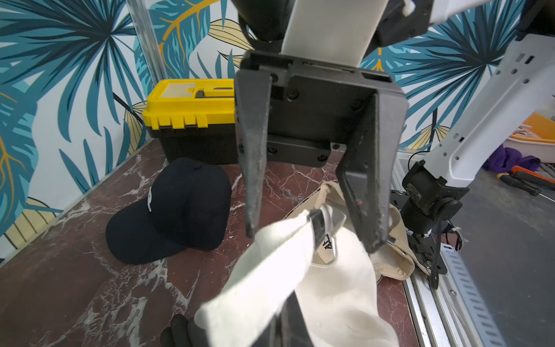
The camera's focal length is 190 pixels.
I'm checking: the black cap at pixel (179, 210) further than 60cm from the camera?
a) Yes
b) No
b
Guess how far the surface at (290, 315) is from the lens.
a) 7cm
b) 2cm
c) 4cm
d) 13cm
a
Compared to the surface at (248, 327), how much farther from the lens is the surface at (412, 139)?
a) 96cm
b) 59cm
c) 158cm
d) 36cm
b
